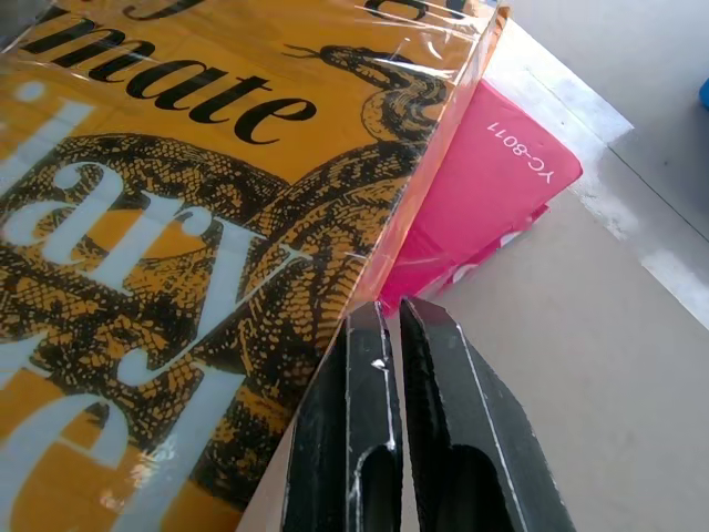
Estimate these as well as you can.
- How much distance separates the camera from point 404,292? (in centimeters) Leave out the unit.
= 12
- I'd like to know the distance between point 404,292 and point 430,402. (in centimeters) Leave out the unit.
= 6
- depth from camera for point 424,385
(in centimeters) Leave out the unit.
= 7
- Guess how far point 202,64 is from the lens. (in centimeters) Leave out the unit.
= 13
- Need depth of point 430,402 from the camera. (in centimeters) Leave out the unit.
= 7
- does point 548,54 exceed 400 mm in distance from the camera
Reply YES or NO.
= NO
